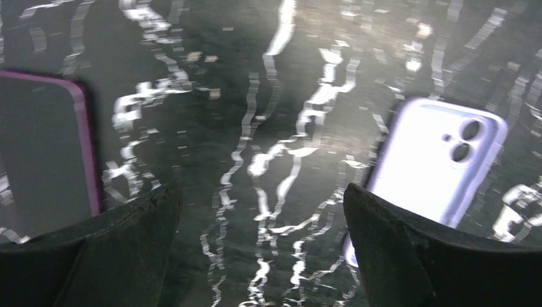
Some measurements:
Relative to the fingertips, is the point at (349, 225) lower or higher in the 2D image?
In the 2D image, the point at (349, 225) appears lower than the fingertips.
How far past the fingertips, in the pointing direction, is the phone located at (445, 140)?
Something like 5.9 cm.
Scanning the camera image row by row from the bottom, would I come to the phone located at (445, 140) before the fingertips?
No.
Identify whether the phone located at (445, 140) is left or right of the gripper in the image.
The answer is right.
